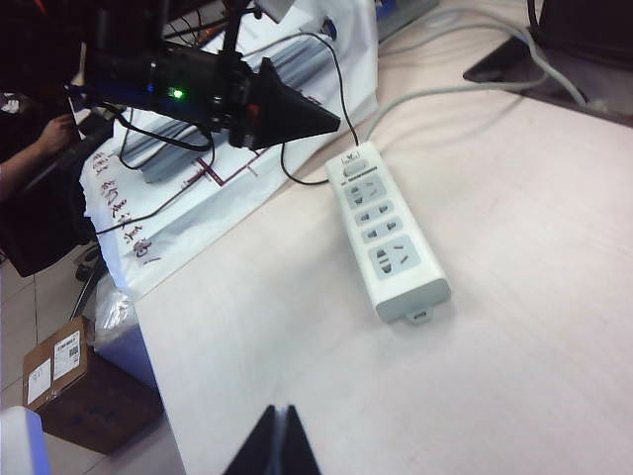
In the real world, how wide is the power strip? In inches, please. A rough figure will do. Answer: Approx. 2 in
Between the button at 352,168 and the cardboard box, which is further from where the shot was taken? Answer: The cardboard box
